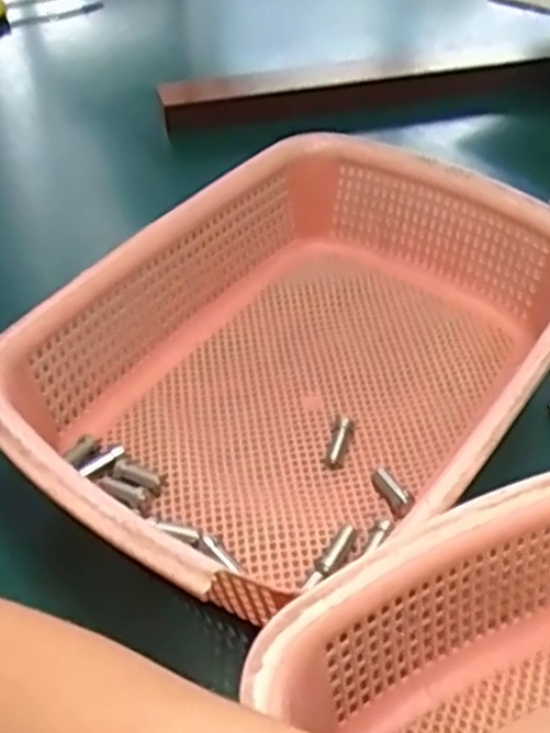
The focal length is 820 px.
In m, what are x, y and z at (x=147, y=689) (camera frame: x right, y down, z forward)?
(-0.038, 0.096, 0.248)

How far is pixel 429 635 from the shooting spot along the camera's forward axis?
1.055 ft

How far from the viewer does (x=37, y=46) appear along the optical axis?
3.020 feet

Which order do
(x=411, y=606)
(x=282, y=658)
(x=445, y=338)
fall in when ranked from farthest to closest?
(x=445, y=338)
(x=411, y=606)
(x=282, y=658)

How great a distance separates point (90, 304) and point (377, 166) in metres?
0.192

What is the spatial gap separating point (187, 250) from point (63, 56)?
64.4 cm

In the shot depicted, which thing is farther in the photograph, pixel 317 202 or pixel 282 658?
pixel 317 202

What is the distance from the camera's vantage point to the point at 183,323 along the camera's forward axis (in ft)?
1.567

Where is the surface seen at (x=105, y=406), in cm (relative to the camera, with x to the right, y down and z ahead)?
(-8.9, 2.1, 43.8)

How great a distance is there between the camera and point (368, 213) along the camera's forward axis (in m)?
0.501

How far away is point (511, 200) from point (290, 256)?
0.473ft

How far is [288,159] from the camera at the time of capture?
485mm

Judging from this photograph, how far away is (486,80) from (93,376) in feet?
1.448

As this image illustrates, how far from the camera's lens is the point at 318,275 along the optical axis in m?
0.510

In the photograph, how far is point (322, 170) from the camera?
492mm

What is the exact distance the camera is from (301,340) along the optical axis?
0.472m

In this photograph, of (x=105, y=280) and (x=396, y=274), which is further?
(x=396, y=274)

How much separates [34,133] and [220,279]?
0.728 metres

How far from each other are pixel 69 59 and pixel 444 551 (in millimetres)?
885

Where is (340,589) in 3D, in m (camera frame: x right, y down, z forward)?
(0.023, 0.078, 0.287)

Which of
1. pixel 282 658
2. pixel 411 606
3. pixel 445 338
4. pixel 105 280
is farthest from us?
pixel 445 338

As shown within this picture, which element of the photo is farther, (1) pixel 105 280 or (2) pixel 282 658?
(1) pixel 105 280

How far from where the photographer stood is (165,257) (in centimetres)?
44.7
